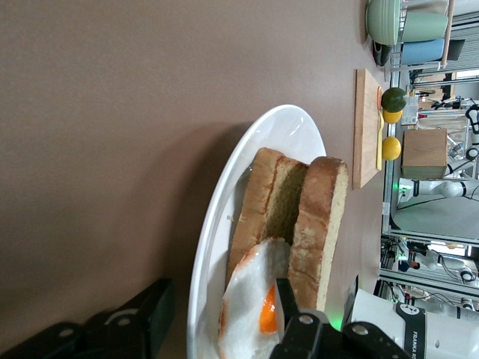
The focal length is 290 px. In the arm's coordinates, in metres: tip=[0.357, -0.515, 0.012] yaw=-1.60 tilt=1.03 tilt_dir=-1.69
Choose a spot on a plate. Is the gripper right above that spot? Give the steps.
Plate: pixel (287, 130)
Where the gripper would land: (223, 292)
Offset right in the picture ~ 0.076 m
Offset up in the picture ~ 0.090 m
Picture right, in the arm's axes = (cos(yaw), sin(yaw)) = (cos(-1.60), sin(-1.60)) = (-0.029, -1.000)
Picture up, in the arm's axes = (-sin(yaw), cos(yaw)) = (1.000, -0.029)
Move = offset right * picture right + offset up * picture up = 0.076 * (-0.029, -1.000) + 0.090 * (1.000, -0.029) = (0.088, -0.079) m
Target = tip + move = (0.357, -0.515) + (0.088, -0.079) = (0.445, -0.594) m
Length of the move = sqrt(0.088**2 + (-0.079)**2) = 0.118 m
Lined up (within 0.02 m)? 0.118 >= 0.02, so no
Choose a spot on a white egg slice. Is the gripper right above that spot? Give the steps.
White egg slice: pixel (248, 336)
Where the gripper would land: (223, 292)
Offset right in the picture ~ 0.011 m
Offset up in the picture ~ -0.034 m
Picture right, in the arm's axes = (cos(yaw), sin(yaw)) = (cos(-1.60), sin(-1.60)) = (-0.029, -1.000)
Picture up, in the arm's axes = (-sin(yaw), cos(yaw)) = (1.000, -0.029)
Move = offset right * picture right + offset up * picture up = 0.011 * (-0.029, -1.000) + (-0.034) * (1.000, -0.029) = (-0.034, -0.010) m
Target = tip + move = (0.357, -0.515) + (-0.034, -0.010) = (0.323, -0.525) m
Length of the move = sqrt((-0.034)**2 + (-0.010)**2) = 0.035 m
Lined up (within 0.02 m)? 0.035 >= 0.02, so no
